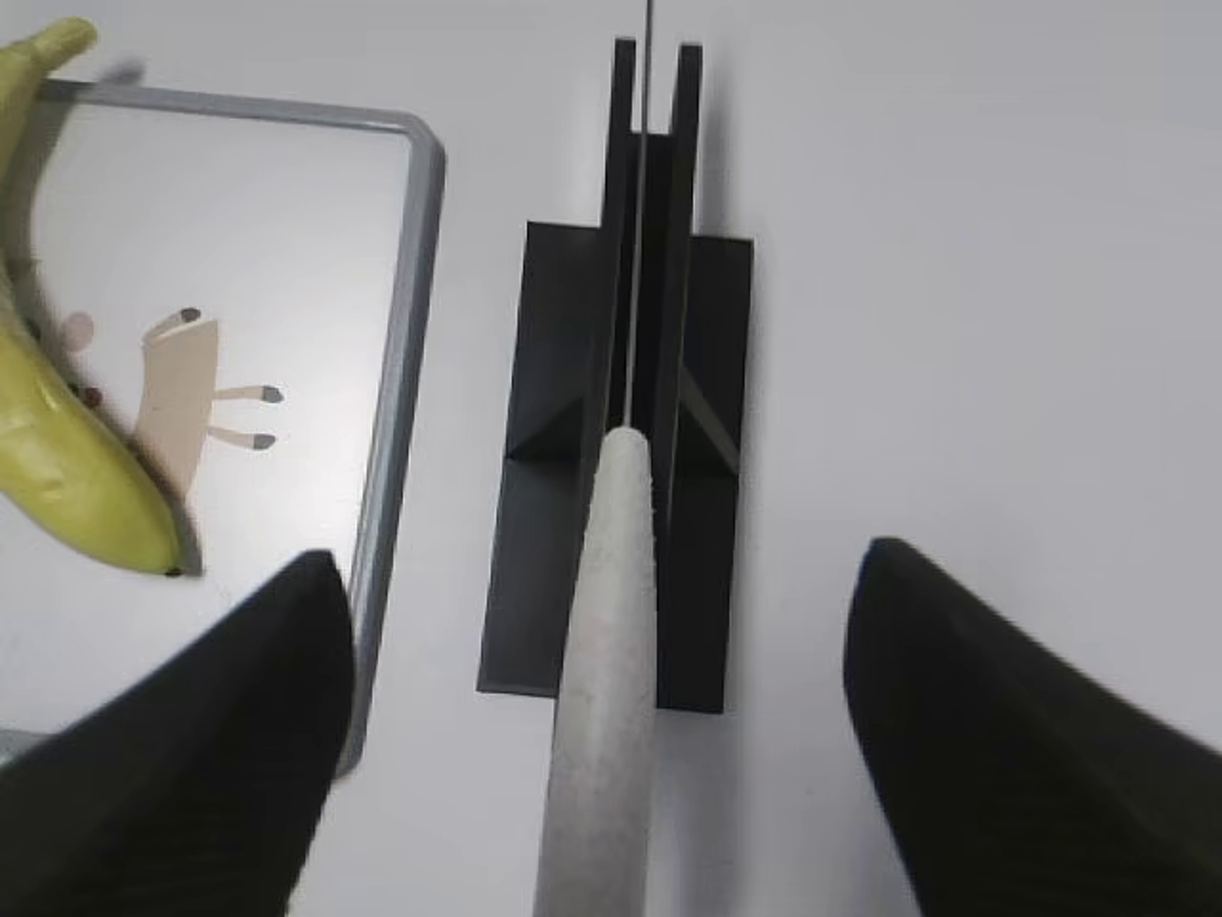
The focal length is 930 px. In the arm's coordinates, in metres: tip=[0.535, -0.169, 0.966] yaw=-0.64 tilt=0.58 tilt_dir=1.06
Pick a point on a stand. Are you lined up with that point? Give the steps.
Stand: pixel (613, 383)
Where the gripper would land: (623, 604)
Gap right in the image ~ -0.002 m
Gap up in the image ~ 0.043 m
Image right, in the arm's axes = (cos(yaw), sin(yaw)) = (cos(-0.64), sin(-0.64)) = (0.802, -0.597)
Image up, in the arm's axes = (-sin(yaw), cos(yaw)) = (0.597, 0.802)
Move = gap right * image right + gap up * image up = -0.002 * (0.802, -0.597) + 0.043 * (0.597, 0.802) = (0.024, 0.036) m
New position = tip + move = (0.535, -0.169) + (0.024, 0.036) = (0.559, -0.133) m
Distance to move = sqrt(0.024**2 + 0.036**2) = 0.043 m
Lined up (within 0.02 m)? 0.043 >= 0.02, so no
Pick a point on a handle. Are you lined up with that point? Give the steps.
Handle: pixel (608, 652)
Where the gripper would land: (623, 604)
Gap right in the image ~ -0.003 m
Gap up in the image ~ -0.009 m
Image right, in the arm's axes = (cos(yaw), sin(yaw)) = (cos(-0.64), sin(-0.64)) = (0.802, -0.597)
Image up, in the arm's axes = (-sin(yaw), cos(yaw)) = (0.597, 0.802)
Move = gap right * image right + gap up * image up = -0.003 * (0.802, -0.597) + (-0.009) * (0.597, 0.802) = (-0.008, -0.005) m
New position = tip + move = (0.535, -0.169) + (-0.008, -0.005) = (0.527, -0.174) m
Distance to move = sqrt((-0.008)**2 + (-0.005)**2) = 0.009 m
Lined up (within 0.02 m)? 0.009 < 0.02, so yes
